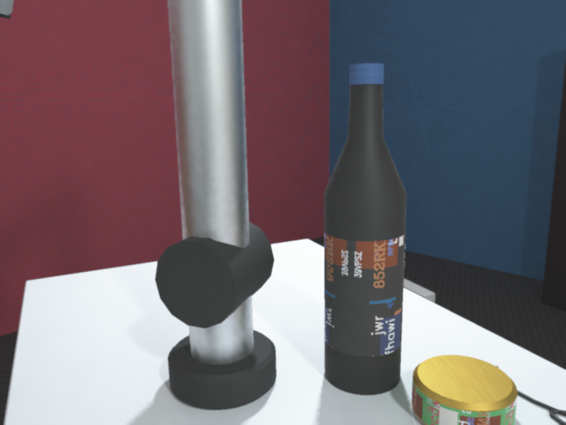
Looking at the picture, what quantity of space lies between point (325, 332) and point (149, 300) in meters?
0.318

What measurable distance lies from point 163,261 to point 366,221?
18.2 cm

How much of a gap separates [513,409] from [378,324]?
4.93 inches

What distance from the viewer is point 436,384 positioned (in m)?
0.411

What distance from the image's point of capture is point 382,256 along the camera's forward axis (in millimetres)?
431

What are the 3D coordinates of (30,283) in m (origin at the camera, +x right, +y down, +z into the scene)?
(-0.401, 0.113, 0.774)

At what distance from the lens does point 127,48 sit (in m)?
2.712

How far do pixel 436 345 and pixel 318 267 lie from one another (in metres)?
0.299

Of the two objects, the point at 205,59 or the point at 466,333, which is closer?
the point at 205,59

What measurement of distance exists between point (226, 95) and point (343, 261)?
177 millimetres

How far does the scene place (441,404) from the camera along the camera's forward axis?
393 mm

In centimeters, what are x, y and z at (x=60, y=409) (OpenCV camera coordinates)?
(-20.4, 18.1, 44.7)

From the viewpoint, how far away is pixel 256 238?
470 mm

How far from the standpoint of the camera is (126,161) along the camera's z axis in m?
2.801

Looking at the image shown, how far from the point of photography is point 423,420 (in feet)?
1.349

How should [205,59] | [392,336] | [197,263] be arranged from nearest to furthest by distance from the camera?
[205,59] < [197,263] < [392,336]

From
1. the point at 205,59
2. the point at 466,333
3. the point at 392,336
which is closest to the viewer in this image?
the point at 205,59

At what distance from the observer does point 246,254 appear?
17.32 inches

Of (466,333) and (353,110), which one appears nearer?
(353,110)

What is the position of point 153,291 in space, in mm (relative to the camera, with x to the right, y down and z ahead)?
(-193, 118, 730)

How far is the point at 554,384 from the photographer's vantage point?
470 mm

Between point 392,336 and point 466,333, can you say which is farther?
point 466,333

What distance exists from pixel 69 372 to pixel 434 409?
36.4cm
